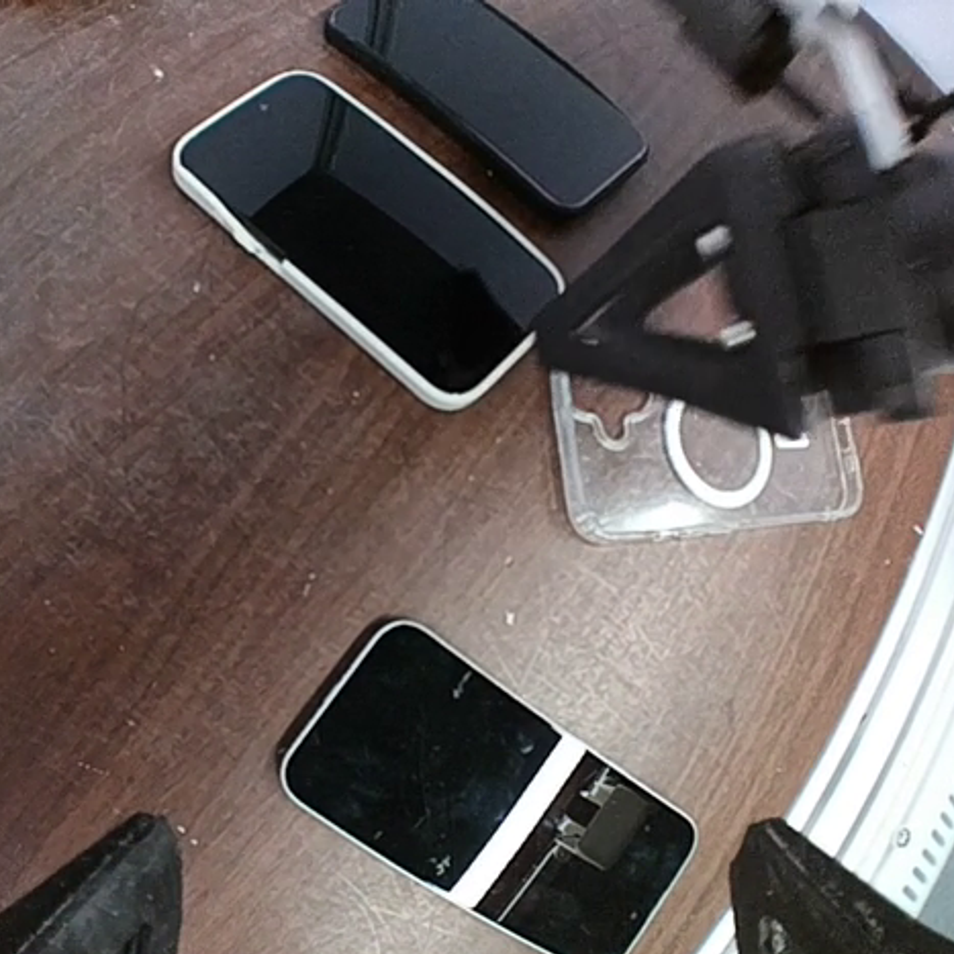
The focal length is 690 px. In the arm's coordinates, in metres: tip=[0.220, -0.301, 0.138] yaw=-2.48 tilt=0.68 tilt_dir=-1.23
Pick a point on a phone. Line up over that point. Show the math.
Phone: pixel (425, 765)
Spot straight below the gripper: (364, 756)
Error right in the image ≈ 0.020 m
Error up in the image ≈ -0.003 m
Image right, in the arm's axes = (cos(yaw), sin(yaw)) = (cos(-2.48), sin(-2.48)) = (-0.789, -0.614)
Image up, in the arm's axes = (-sin(yaw), cos(yaw)) = (0.614, -0.789)
Move = error right · image right + error up · image up = 0.020 · (-0.789, -0.614) + (-0.003) · (0.614, -0.789) = (-0.018, -0.010) m
New position = tip + move = (0.220, -0.301) + (-0.018, -0.010) = (0.202, -0.311) m
Length of the move = √((-0.018)² + (-0.010)²) = 0.021 m
Lined up already (within 0.02 m)? 0.021 ≥ 0.02, so no
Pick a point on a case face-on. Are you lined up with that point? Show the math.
Case face-on: pixel (652, 468)
Spot straight below the gripper: (364, 756)
Error right in the image ≈ 0.110 m
Error up in the image ≈ 0.103 m
Image right, in the arm's axes = (cos(yaw), sin(yaw)) = (cos(-2.48), sin(-2.48)) = (-0.789, -0.614)
Image up, in the arm's axes = (-sin(yaw), cos(yaw)) = (0.614, -0.789)
Move = error right · image right + error up · image up = 0.110 · (-0.789, -0.614) + 0.103 · (0.614, -0.789) = (-0.024, -0.149) m
New position = tip + move = (0.220, -0.301) + (-0.024, -0.149) = (0.196, -0.450) m
Length of the move = √((-0.024)² + (-0.149)²) = 0.151 m
Lined up (within 0.02 m)? 0.151 ≥ 0.02, so no
